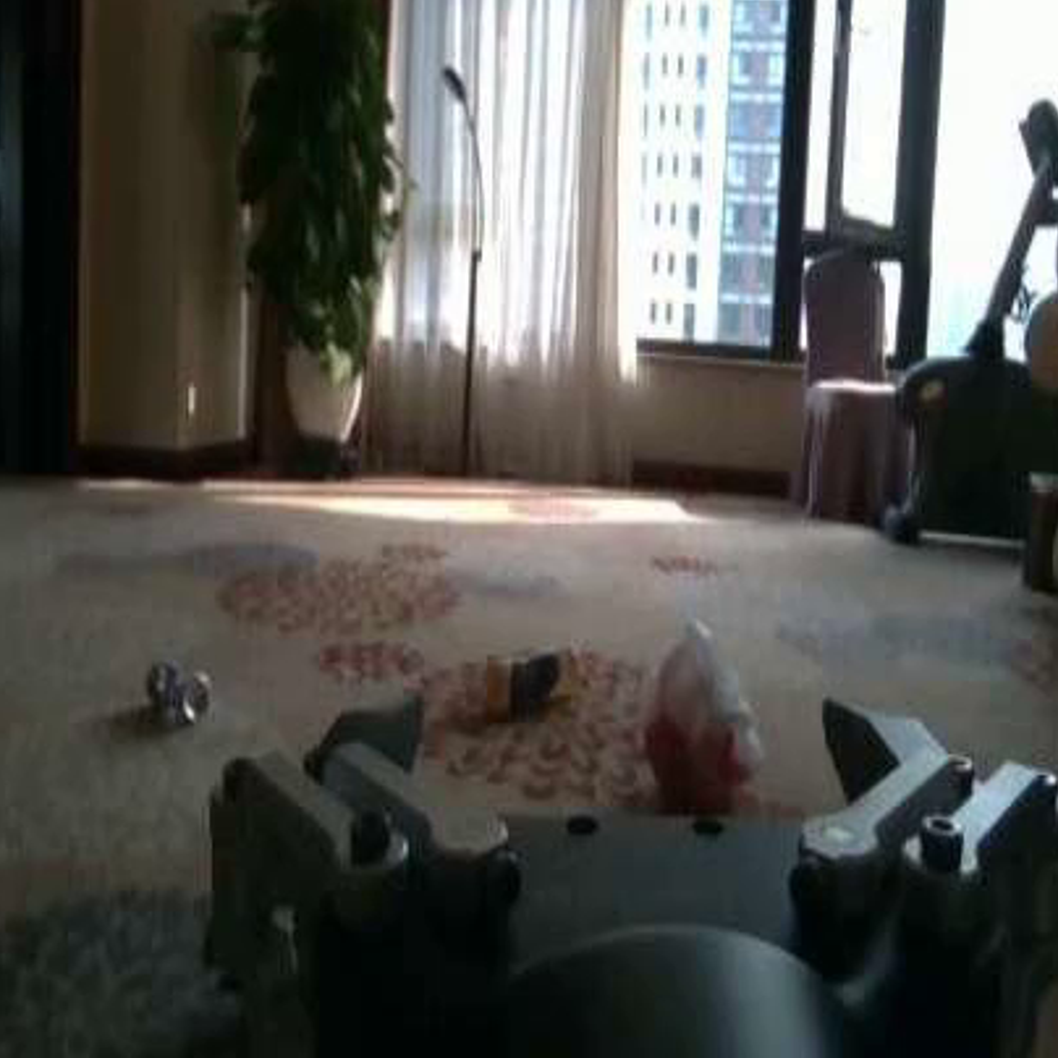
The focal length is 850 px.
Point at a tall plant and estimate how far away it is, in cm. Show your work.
Location: (318, 155)
Edges: (237, 172), (393, 150)
Size in pixels = √((393 − 237)² + (172 − 150)²) = 158 px
True size ≈ 62.6 cm
Distance = focal length × true size ÷ size in pixels = 850 × 62.6 ÷ 158 = 336.8 cm
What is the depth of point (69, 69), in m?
3.24
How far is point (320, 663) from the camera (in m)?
1.58
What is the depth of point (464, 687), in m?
1.51
